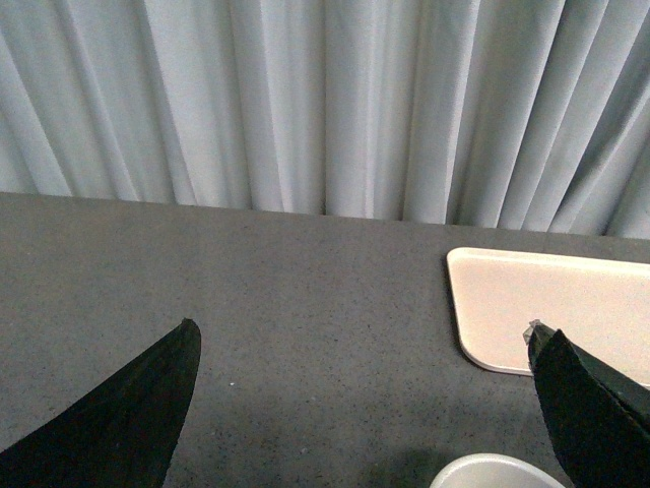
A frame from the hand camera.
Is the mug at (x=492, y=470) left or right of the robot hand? right
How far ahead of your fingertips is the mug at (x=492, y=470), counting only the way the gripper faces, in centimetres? 7.1
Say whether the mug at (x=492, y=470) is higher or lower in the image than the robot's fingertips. lower
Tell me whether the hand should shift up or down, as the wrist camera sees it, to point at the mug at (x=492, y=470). down
